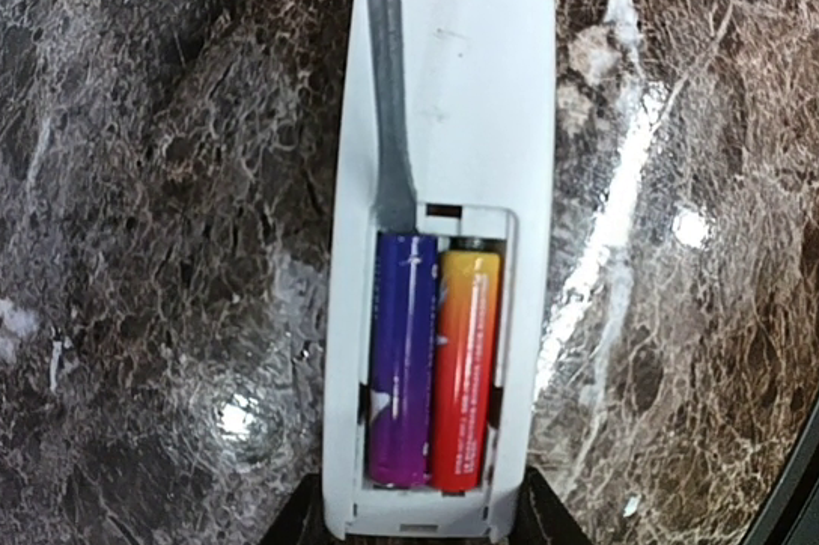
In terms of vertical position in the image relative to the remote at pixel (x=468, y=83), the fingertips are further down.
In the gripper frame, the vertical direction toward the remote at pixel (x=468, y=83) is up.
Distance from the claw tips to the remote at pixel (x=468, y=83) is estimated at 7.7 cm.
